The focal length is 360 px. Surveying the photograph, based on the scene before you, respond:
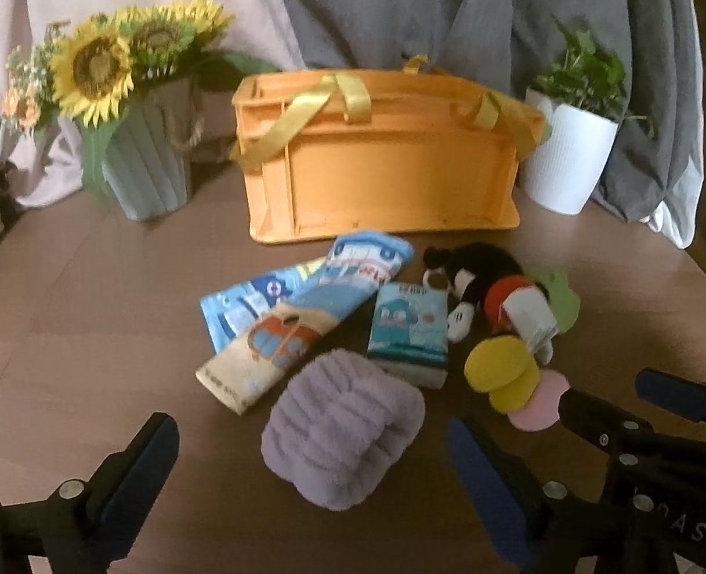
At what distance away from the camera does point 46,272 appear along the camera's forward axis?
0.30m

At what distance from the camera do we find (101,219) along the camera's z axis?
38.9cm

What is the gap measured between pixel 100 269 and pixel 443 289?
34.0cm

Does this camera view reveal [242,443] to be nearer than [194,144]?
Yes

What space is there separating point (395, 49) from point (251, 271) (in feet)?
1.27

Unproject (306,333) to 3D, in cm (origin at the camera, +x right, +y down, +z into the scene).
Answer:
(-3.0, 2.9, 22.2)

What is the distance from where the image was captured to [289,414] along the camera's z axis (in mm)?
161

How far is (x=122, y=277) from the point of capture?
0.980 ft

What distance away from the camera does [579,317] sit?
28.1cm

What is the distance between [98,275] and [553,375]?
40.8 cm

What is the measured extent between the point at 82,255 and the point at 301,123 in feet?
0.98

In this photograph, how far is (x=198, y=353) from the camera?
236mm

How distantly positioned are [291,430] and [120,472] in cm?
9.8

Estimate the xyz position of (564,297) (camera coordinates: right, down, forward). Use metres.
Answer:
(0.174, 0.005, 0.254)

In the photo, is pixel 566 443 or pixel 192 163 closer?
pixel 566 443

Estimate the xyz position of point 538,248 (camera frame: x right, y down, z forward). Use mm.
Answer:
(209, -47, 361)

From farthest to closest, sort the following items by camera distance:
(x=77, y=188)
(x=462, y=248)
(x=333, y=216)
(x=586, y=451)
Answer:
(x=77, y=188) → (x=333, y=216) → (x=462, y=248) → (x=586, y=451)

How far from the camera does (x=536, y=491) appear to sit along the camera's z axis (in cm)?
6.8

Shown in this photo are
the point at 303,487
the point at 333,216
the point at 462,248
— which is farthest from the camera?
the point at 333,216

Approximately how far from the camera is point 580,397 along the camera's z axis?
127 millimetres

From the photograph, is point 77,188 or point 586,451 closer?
point 586,451

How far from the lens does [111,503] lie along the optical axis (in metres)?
0.06

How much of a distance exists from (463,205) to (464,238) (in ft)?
0.11
